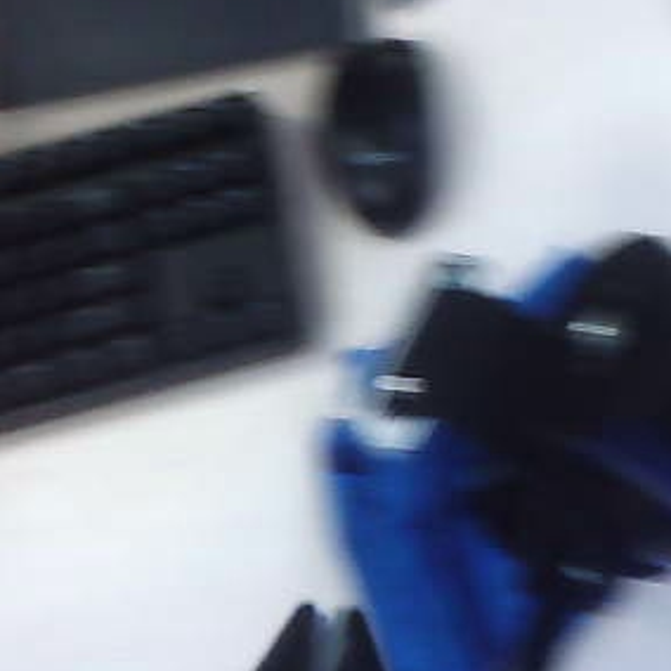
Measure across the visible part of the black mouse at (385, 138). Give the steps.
Real span: about 5.3 cm
Opposite edges: (324, 138), (431, 138)
Span in the image = 431 - 324 = 107 px
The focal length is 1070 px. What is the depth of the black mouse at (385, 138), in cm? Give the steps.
Distance = focal length * real span / span in the image = 1070 * 5.3 / 107 = 53.0 cm
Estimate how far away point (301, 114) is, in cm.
57.4
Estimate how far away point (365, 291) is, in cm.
52.5
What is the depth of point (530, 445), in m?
0.361
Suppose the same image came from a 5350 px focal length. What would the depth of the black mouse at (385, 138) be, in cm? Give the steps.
Distance = focal length * real span / span in the image = 5350 * 5.3 / 107 = 265.0 cm
